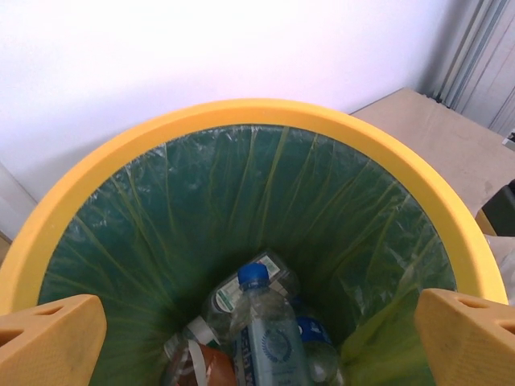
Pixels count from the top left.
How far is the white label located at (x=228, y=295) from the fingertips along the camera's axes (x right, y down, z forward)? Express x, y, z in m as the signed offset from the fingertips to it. -0.030, 0.082, 0.254
